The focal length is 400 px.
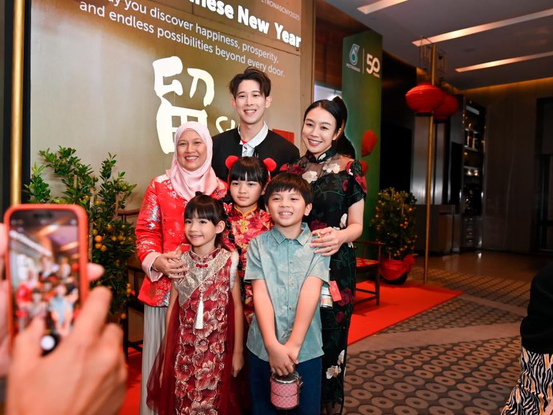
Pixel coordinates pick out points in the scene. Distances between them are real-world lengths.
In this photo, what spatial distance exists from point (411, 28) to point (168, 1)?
14.5 feet

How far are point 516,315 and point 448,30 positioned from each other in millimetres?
4300

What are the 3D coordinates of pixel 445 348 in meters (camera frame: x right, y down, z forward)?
(1.37, 1.14, 3.29)

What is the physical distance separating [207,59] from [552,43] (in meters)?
6.32

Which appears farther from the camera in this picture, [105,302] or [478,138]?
[478,138]

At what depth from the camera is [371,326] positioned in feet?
12.3

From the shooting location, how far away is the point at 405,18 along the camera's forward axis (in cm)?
579

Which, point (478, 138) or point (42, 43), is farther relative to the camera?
point (478, 138)

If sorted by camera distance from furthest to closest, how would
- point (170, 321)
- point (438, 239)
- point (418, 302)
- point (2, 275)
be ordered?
1. point (438, 239)
2. point (418, 302)
3. point (170, 321)
4. point (2, 275)

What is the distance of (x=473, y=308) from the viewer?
4562 mm

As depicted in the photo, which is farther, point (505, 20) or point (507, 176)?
point (507, 176)

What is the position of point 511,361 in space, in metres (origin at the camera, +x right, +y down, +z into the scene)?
(1.77, 1.16, 3.07)

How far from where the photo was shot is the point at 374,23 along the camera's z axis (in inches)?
235

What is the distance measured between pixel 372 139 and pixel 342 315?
4.08 meters

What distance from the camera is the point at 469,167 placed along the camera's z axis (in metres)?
9.59

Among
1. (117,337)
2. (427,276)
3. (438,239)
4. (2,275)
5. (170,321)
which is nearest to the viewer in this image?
(117,337)

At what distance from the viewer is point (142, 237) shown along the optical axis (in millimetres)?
1684

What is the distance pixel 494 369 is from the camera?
9.57 ft

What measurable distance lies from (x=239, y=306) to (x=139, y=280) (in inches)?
69.4

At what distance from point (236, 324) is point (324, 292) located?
1.22 ft

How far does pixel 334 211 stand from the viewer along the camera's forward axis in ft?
5.47

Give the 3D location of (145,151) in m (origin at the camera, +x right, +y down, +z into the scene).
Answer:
(-0.99, -0.42, 2.97)

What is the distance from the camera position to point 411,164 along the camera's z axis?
27.5ft
